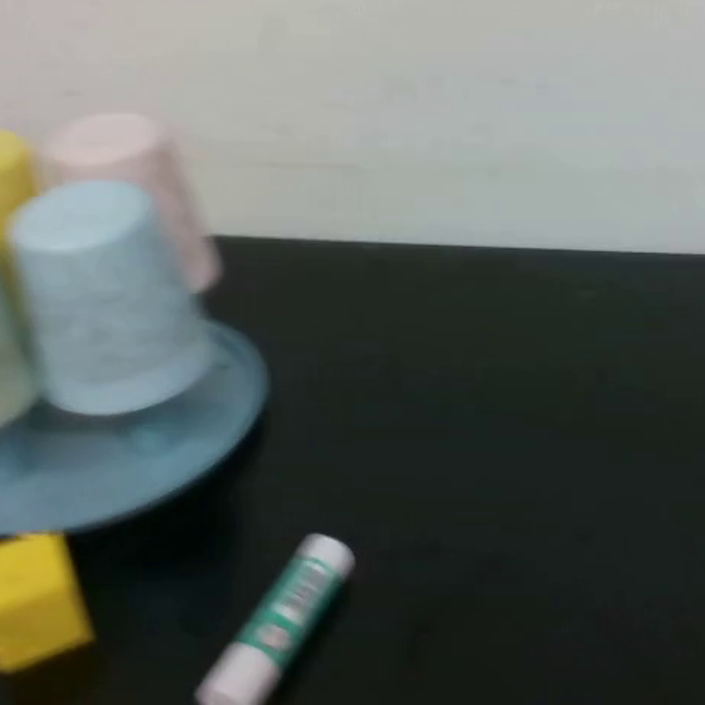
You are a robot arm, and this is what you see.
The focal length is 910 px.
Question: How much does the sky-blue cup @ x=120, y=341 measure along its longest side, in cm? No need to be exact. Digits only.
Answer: 10

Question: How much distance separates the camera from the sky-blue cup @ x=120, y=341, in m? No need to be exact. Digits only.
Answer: 0.38

